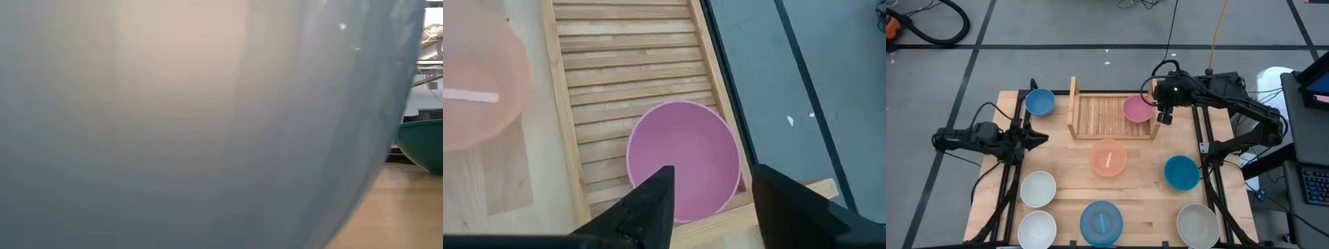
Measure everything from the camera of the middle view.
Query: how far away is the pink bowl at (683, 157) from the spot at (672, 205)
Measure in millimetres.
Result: ~319 mm.
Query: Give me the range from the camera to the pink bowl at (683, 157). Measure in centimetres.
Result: ~41 cm.
